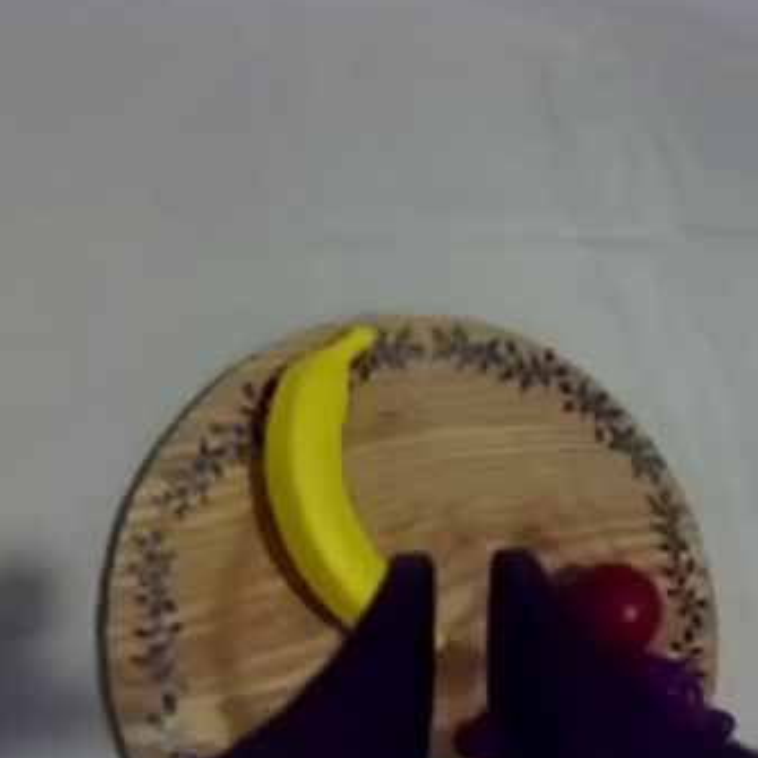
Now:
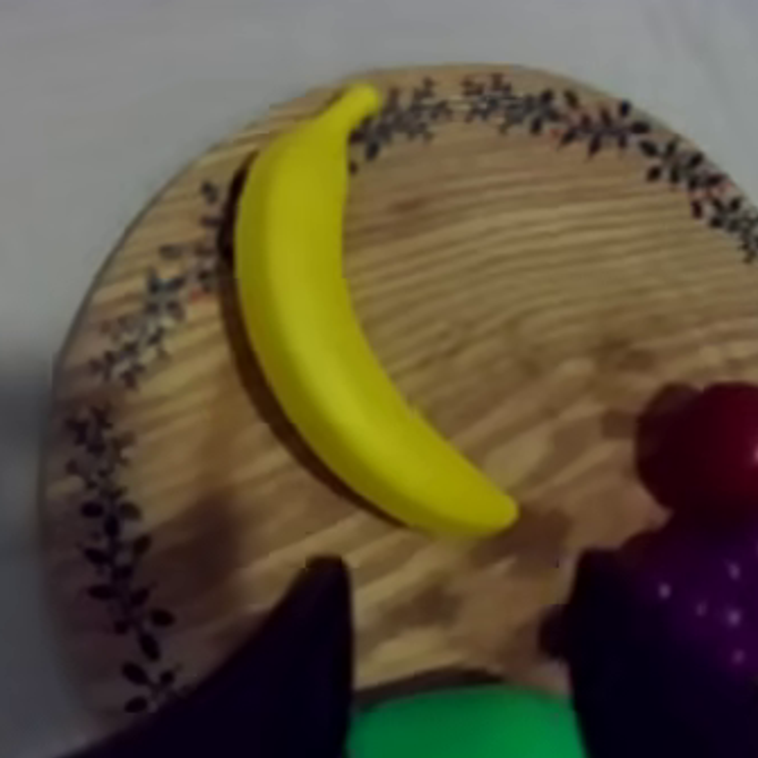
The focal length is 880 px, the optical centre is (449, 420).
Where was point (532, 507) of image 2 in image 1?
[456, 644]
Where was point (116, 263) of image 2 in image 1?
[178, 430]
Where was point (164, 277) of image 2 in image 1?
[211, 445]
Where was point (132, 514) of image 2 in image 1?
[170, 608]
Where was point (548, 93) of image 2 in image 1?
[494, 342]
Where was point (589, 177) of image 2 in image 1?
[520, 406]
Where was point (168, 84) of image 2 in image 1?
[224, 304]
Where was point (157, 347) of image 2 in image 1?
[201, 493]
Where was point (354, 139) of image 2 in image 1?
[353, 365]
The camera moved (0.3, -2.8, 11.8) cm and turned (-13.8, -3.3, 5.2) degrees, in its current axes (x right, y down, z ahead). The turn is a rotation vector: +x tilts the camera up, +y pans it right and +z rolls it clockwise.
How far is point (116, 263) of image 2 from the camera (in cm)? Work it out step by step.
Same point in image 1: (178, 430)
Lens distortion: too large to triangulate
Estimated depth ≈ 26.3 cm
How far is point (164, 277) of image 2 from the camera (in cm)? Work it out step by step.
Same point in image 1: (211, 445)
Lens distortion: too large to triangulate
Estimated depth ≈ 26.9 cm
